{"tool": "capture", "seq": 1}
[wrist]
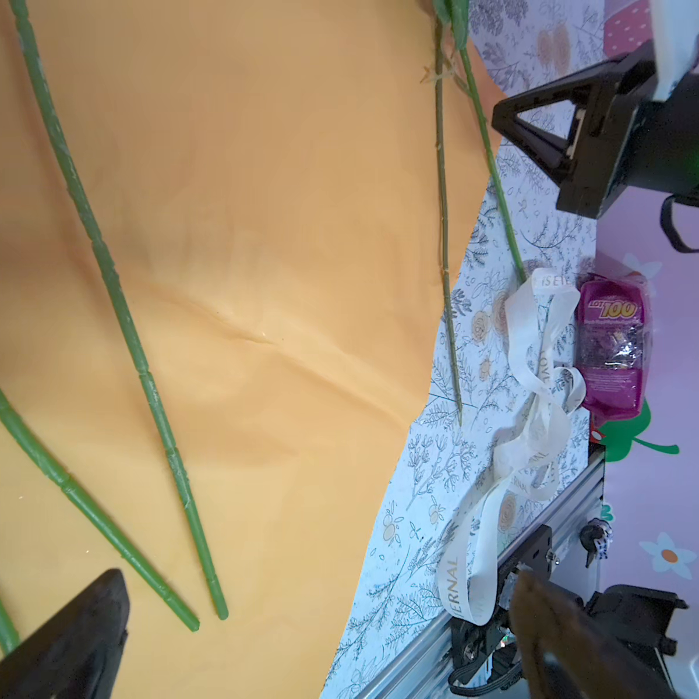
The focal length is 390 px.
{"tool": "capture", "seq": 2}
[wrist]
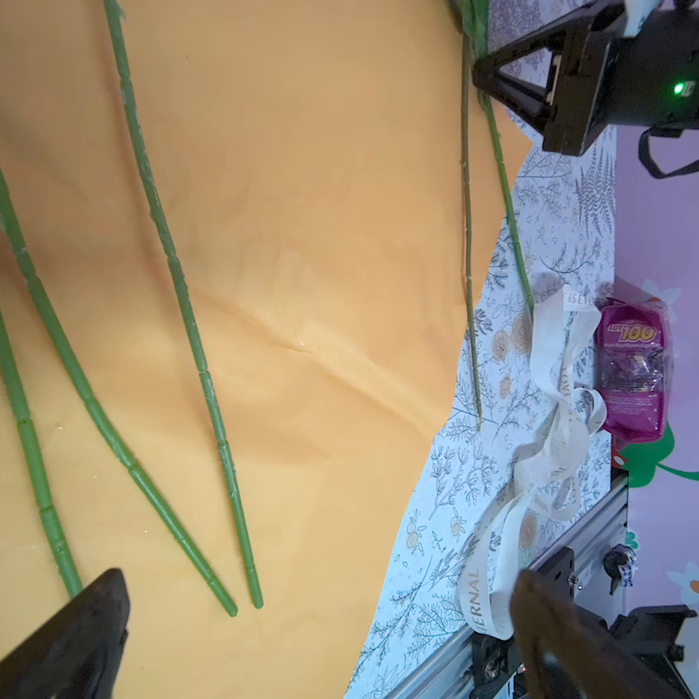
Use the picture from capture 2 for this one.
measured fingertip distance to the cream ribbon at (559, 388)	434 millimetres
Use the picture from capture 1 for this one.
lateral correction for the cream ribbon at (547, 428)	right
